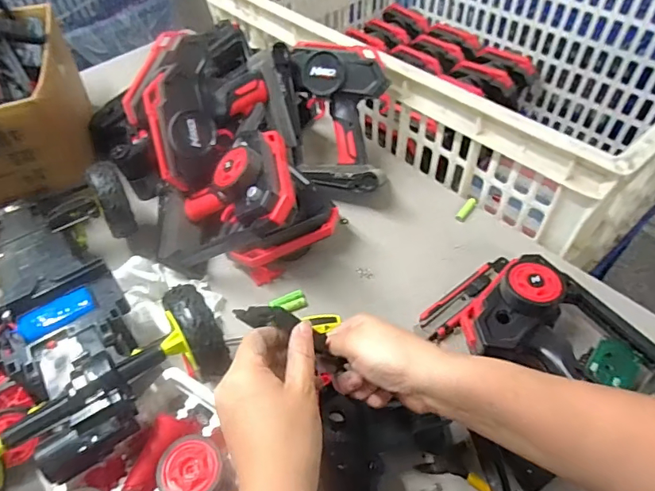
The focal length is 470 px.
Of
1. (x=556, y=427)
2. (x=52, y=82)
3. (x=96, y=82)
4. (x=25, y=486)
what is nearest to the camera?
(x=556, y=427)

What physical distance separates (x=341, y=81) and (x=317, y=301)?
291mm

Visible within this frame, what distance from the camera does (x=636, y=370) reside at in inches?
18.74

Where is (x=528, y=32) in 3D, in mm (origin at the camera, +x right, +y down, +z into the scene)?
(463, -494, 1109)

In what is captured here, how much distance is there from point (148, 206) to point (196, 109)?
0.641 ft

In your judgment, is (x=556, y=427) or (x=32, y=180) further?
(x=32, y=180)

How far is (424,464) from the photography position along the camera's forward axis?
0.45 metres

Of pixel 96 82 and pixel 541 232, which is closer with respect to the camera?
pixel 541 232

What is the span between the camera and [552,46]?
1088 mm

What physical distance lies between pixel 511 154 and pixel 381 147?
0.24m

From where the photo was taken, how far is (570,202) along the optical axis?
0.59m

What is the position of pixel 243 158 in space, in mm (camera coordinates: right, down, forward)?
(-91, -94, 499)

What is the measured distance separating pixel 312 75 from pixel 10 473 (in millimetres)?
562

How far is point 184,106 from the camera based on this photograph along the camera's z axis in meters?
0.56

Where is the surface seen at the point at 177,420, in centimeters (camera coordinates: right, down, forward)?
(-14.5, 16.8, 44.6)

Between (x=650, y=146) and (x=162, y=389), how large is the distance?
0.56 metres

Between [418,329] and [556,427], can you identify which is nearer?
[556,427]

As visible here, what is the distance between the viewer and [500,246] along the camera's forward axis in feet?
2.06

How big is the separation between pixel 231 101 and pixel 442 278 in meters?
0.35

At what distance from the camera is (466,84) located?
1073 mm

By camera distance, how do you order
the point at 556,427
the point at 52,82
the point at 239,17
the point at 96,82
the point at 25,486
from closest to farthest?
1. the point at 556,427
2. the point at 25,486
3. the point at 52,82
4. the point at 239,17
5. the point at 96,82

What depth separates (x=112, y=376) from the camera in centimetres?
39.5

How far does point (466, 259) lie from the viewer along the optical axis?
61.1 cm
